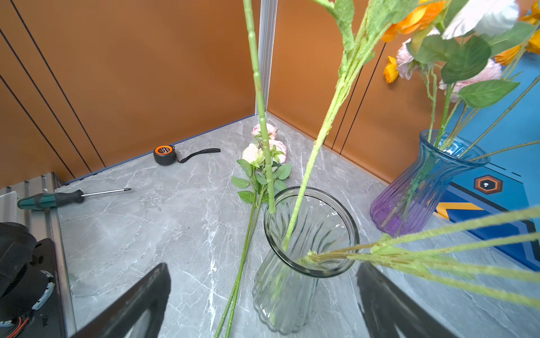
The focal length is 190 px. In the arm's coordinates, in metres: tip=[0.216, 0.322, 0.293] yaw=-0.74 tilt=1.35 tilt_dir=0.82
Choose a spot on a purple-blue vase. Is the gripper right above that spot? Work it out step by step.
Purple-blue vase: pixel (404, 207)
Where the gripper would land: below the picture
Offset right in the picture ≈ 0.319 m
Offset up in the picture ≈ 0.213 m
Picture right, in the arm's axes = (cos(yaw), sin(yaw)) = (cos(-0.74), sin(-0.74)) = (0.738, -0.674)
Picture up, in the arm's axes = (-sin(yaw), cos(yaw)) = (0.674, 0.738)
Move = offset right × picture right + offset up × picture up = 0.319 × (0.738, -0.674) + 0.213 × (0.674, 0.738) = (0.379, -0.058) m
Goal = tip + move = (0.216, 0.322) + (0.379, -0.058) = (0.595, 0.264) m
Distance to move = √(0.379² + (-0.058)²) = 0.383 m
Lined up (within 0.02 m)? 0.383 ≥ 0.02, so no
